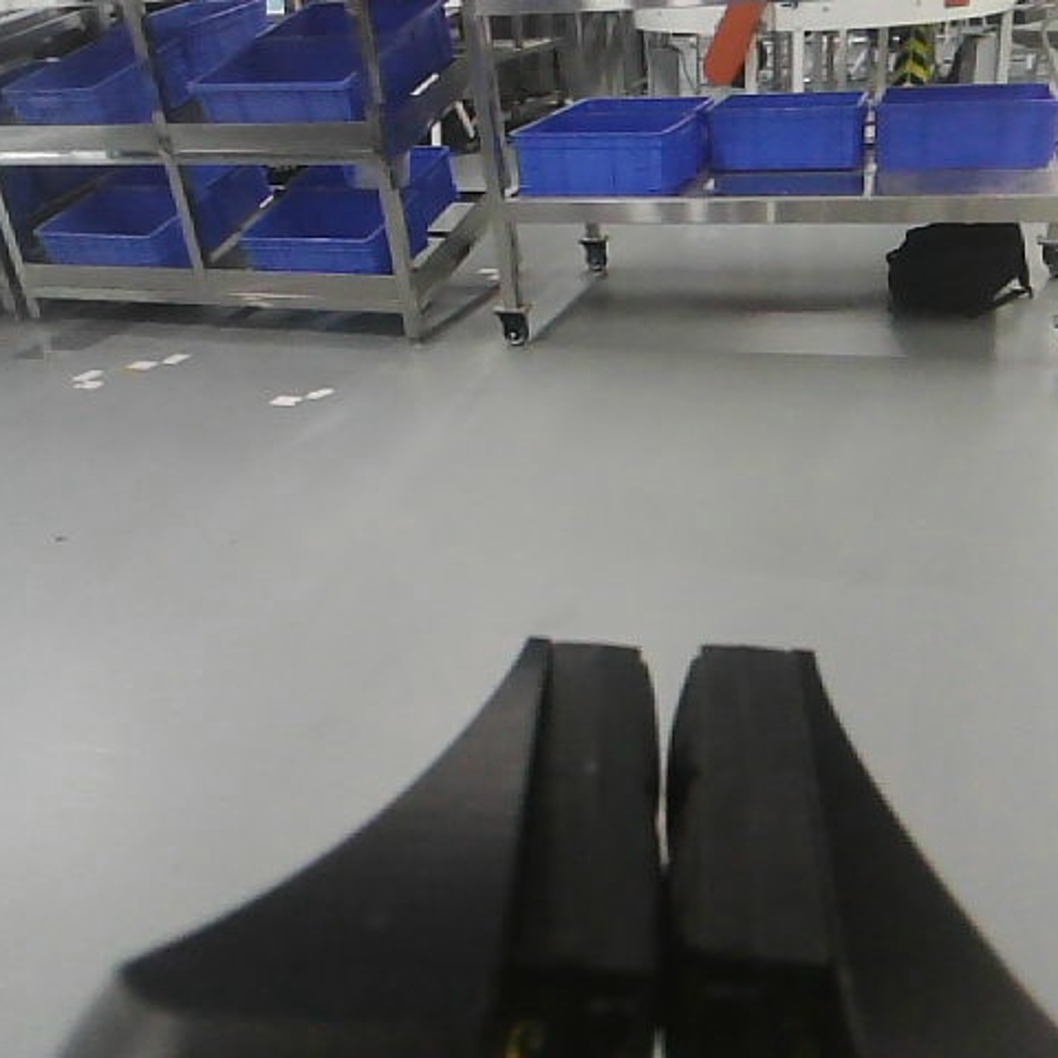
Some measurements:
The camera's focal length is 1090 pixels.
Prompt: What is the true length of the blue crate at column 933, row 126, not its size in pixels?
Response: 0.42 meters

